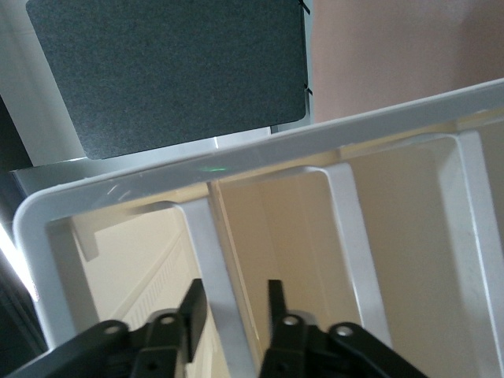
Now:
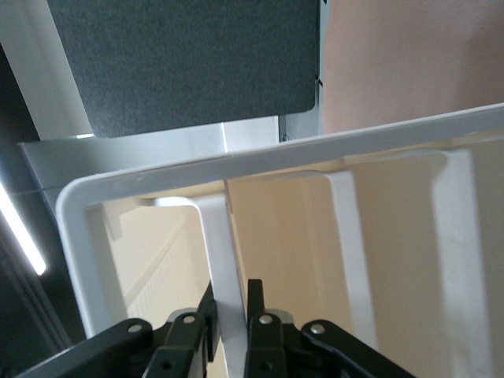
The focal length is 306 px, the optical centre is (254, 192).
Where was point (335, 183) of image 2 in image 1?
[332, 177]
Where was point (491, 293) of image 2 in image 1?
out of view
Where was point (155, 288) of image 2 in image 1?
[144, 310]
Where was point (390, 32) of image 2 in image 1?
[377, 27]
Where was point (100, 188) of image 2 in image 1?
[65, 199]
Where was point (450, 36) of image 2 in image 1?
[440, 23]
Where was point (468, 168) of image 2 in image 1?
[478, 152]
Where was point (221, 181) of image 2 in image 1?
[205, 183]
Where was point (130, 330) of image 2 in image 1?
on the gripper
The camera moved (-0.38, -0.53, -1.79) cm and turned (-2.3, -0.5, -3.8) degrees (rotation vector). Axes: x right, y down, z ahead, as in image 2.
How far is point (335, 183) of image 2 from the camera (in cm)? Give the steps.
Match in image 1: (332, 177)
Lens distortion: small
Without the rotation = (332, 177) rotated by (2.3, 0.5, 3.8) degrees = (336, 170)
Disparity in y = 170 - 183 = -13 px
Pixels from centre = 170 - 192 = -22 px
Depth = (focal length · move down - pixels from centre · move ahead) / disparity = (306 · (-0.53) - (-22) · (-1.79)) / (-13) = (-162.18 - 39.38) / (-13) = -201.56 / (-13) = 15.5 cm
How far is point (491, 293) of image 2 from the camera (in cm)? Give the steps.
Match in image 1: out of view, so can't triangulate
Depth ≈ 17.8 cm
